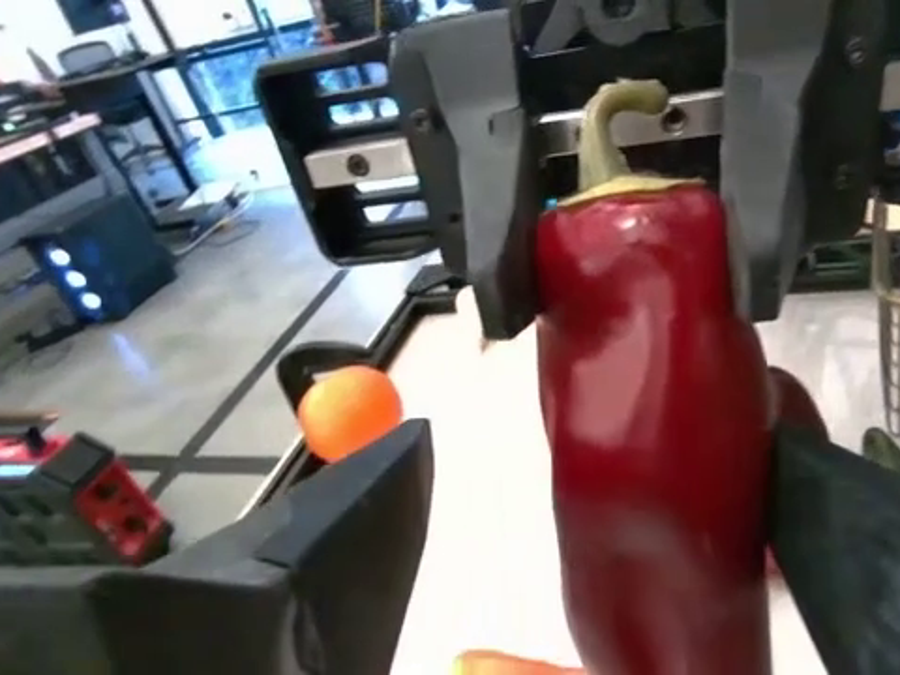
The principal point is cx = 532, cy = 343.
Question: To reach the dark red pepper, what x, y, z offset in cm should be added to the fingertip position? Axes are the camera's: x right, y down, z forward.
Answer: [0.8, -1.0, -2.0]

